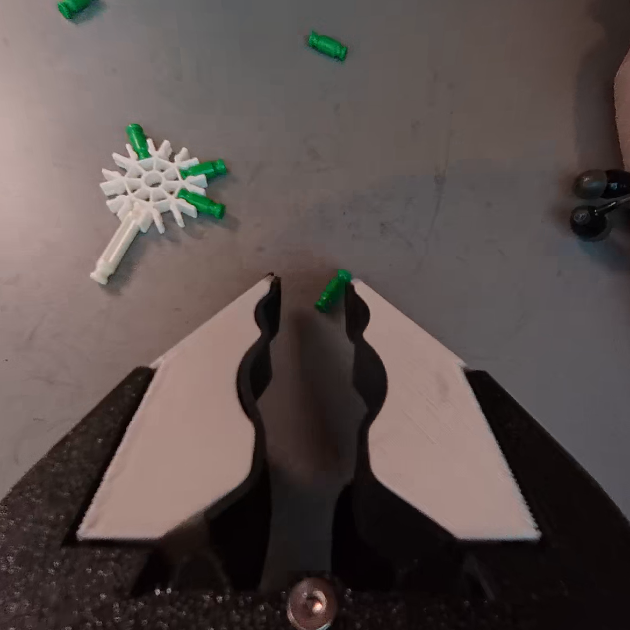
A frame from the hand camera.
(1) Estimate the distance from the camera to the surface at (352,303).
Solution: Approx. 13.2 cm
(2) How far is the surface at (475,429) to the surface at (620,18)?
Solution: Approx. 27.1 cm
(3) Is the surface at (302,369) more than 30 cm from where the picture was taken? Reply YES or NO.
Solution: NO
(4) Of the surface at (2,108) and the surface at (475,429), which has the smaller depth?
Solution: The surface at (475,429)
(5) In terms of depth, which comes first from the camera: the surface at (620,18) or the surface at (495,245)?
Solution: The surface at (495,245)
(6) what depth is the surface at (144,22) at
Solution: Approx. 19.8 cm
